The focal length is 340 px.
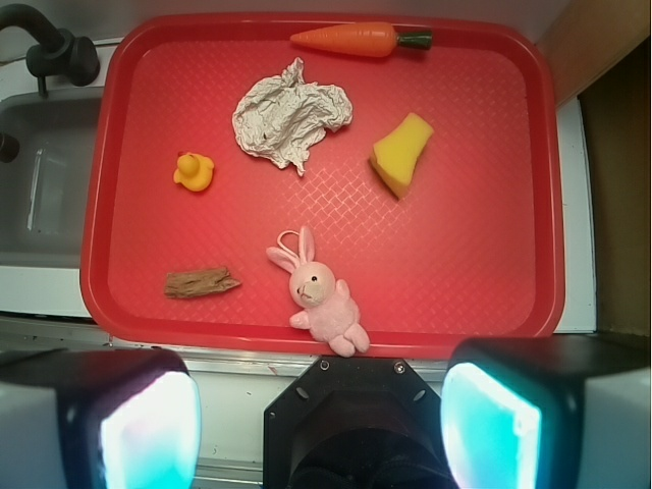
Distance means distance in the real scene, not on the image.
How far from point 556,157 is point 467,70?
11.5 cm

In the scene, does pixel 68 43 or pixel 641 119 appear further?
pixel 68 43

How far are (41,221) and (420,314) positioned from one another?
37.1 centimetres

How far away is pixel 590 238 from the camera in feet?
0.959

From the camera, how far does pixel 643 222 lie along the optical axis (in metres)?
0.243

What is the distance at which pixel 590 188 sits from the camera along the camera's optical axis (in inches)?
11.67

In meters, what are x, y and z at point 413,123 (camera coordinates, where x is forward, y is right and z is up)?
(0.275, 0.086, 0.104)

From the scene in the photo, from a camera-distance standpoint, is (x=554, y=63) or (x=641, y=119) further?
(x=554, y=63)

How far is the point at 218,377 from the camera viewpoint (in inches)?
11.43

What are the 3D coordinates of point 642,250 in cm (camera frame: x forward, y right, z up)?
(24.5, 27.0, 0.0)

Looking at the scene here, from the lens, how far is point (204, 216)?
30.3 centimetres

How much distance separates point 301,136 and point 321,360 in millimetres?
191

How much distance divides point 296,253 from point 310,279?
0.041 meters

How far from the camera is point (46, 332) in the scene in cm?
30.2

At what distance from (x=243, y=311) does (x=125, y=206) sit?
5.85 inches

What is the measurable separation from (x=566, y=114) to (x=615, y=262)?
14.7cm

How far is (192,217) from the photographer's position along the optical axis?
0.303 metres

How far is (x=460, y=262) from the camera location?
0.956 ft

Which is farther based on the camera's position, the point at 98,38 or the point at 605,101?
the point at 98,38

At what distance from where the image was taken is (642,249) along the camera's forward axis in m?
0.245

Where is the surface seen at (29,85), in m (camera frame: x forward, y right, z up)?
(0.329, -0.304, 0.178)
